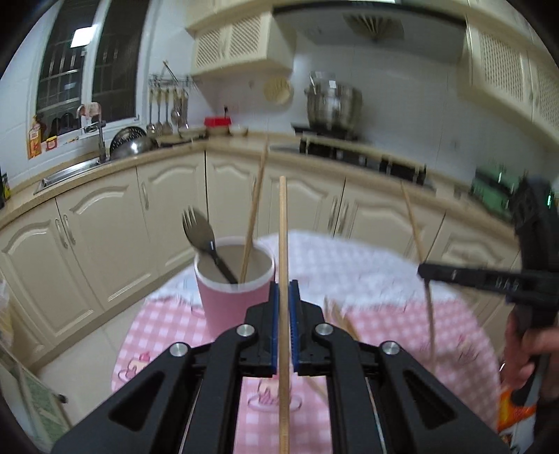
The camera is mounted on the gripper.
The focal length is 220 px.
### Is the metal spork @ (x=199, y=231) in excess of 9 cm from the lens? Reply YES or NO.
YES

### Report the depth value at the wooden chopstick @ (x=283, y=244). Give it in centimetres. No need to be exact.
14 cm

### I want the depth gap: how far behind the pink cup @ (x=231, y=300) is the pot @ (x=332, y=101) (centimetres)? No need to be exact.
66 cm

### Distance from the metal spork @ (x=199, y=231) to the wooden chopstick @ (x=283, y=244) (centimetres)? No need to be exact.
11 cm

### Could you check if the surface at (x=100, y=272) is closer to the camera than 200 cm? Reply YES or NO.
YES

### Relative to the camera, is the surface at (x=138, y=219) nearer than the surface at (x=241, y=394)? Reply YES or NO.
NO

